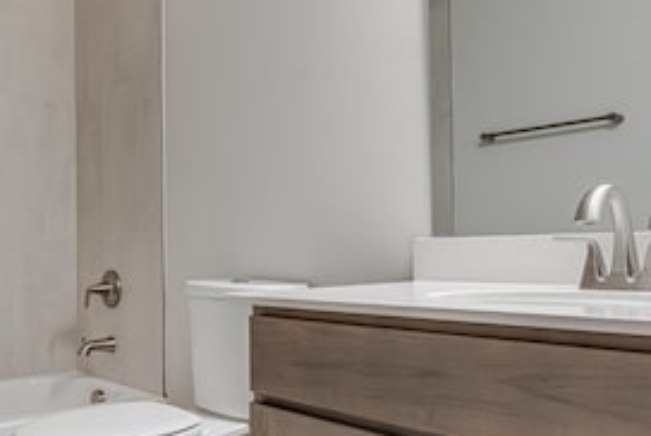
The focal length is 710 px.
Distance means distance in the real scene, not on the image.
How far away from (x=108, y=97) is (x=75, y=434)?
156 cm

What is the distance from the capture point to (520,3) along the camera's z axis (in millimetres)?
1604

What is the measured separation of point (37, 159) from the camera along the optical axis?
9.03ft

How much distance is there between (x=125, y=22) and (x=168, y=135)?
529mm

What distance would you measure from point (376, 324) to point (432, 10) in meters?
0.92

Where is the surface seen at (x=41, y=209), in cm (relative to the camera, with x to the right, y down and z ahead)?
(-116, -3, 276)

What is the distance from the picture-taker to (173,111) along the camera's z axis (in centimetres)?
239

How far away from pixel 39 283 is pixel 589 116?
7.00 ft

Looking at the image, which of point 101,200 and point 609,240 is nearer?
point 609,240

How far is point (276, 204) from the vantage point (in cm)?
203

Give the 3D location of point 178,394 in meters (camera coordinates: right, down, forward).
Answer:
(-0.50, 0.59, 2.32)

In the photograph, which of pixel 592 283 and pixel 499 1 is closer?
pixel 592 283

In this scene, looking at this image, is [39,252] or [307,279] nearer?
[307,279]

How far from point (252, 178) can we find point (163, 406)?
0.71m

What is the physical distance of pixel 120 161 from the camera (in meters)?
2.63

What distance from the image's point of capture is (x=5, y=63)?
268 cm

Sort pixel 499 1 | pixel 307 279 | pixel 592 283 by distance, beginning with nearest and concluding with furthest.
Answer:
pixel 592 283 → pixel 499 1 → pixel 307 279

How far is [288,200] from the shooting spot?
1.99 metres

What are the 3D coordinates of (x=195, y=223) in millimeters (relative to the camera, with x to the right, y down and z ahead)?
(-435, 22, 2295)

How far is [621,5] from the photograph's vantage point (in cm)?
146

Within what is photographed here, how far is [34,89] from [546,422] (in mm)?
2495

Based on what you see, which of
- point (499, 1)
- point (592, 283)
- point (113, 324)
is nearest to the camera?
point (592, 283)

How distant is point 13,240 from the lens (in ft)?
8.76
